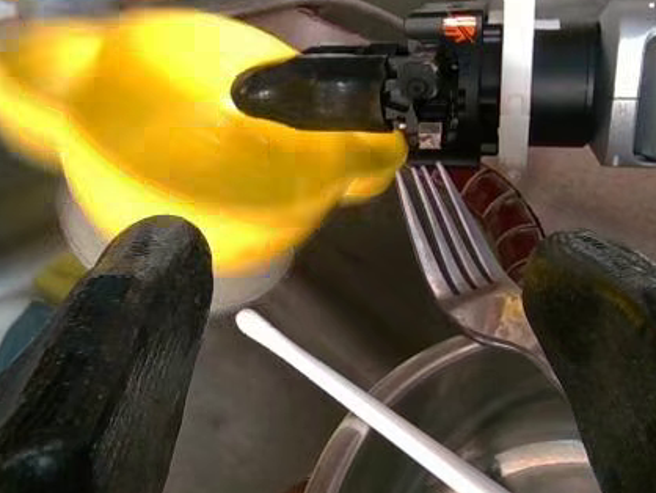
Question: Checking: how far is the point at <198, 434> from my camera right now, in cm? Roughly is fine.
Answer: 35

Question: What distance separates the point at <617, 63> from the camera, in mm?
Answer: 202

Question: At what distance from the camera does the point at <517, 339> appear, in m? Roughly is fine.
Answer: 0.16

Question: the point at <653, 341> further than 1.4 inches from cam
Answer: Yes.

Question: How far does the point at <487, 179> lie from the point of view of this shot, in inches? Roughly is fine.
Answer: 11

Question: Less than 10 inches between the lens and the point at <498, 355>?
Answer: Yes.

